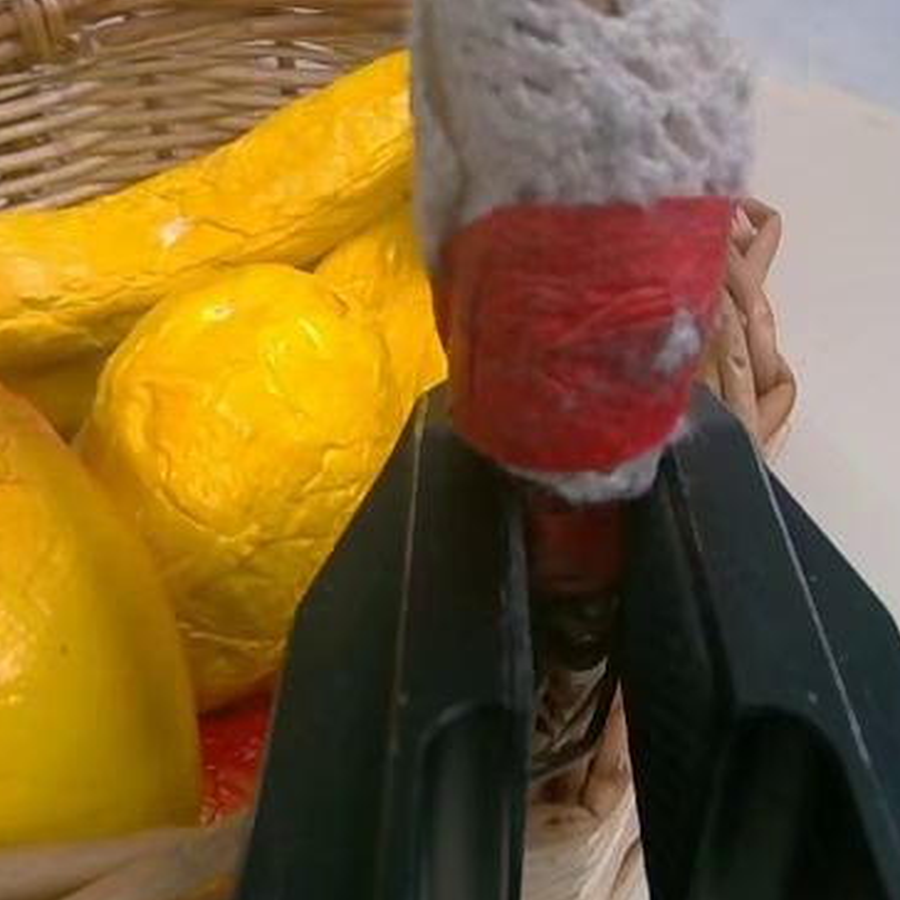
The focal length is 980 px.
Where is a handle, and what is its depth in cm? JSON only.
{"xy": [574, 92], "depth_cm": 5.7}
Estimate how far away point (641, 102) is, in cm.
5.7
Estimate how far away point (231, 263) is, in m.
0.188
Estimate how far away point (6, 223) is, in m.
0.190
